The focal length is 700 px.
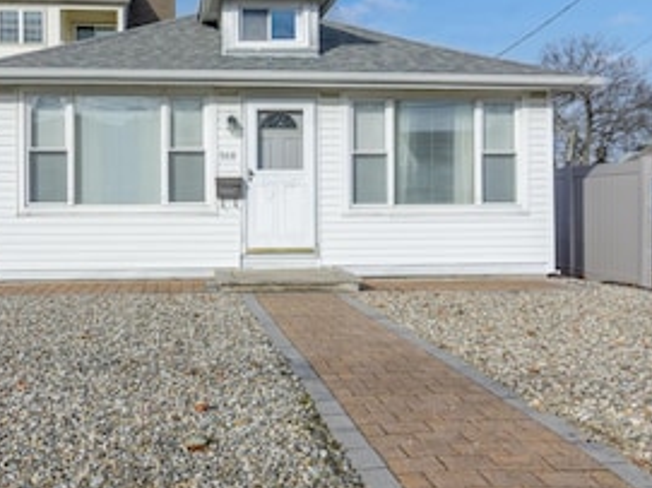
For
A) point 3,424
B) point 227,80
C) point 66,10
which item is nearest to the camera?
point 3,424

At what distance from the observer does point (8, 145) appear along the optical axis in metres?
8.75

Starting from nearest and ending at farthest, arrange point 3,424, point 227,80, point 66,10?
point 3,424 < point 227,80 < point 66,10

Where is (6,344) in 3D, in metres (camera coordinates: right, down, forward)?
(-2.70, 0.84, 5.61)

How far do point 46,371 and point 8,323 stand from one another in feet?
6.24

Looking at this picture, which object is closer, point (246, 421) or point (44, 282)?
point (246, 421)

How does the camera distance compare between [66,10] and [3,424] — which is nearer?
[3,424]

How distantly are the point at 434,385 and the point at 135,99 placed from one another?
6102mm

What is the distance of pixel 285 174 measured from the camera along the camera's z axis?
9635 mm

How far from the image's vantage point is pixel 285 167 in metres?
9.65

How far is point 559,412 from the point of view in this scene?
4.48 m

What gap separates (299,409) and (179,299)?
4.06m

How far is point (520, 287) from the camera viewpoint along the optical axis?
9618 mm

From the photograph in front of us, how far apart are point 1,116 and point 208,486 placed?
23.8ft

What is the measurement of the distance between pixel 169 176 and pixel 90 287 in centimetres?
182

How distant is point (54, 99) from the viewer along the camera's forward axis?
8.88m

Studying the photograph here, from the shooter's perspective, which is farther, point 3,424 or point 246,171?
point 246,171

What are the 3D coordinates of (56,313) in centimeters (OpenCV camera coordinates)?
(-281, 72, 698)

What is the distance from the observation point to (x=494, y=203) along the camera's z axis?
10.4 m

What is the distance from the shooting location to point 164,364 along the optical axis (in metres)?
5.16

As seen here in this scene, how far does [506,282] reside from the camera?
1008cm

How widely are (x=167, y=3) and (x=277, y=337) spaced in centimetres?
2406

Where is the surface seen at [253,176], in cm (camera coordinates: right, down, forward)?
(-103, -95, 953)
